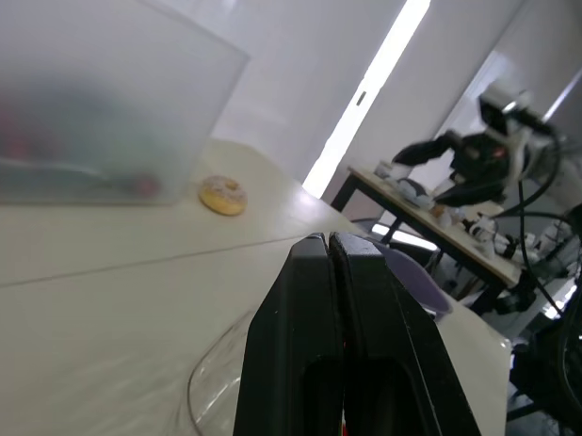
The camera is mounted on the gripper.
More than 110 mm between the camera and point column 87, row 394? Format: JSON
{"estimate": true}
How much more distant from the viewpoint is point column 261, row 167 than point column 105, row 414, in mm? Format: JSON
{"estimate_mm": 623}
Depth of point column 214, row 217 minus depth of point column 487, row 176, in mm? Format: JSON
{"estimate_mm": 164}
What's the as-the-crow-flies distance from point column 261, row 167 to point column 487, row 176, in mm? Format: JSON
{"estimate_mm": 552}
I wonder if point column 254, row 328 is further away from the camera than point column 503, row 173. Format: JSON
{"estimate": false}
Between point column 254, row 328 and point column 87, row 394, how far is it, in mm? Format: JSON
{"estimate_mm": 234}
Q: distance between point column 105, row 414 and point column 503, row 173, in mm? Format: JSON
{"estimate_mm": 405}
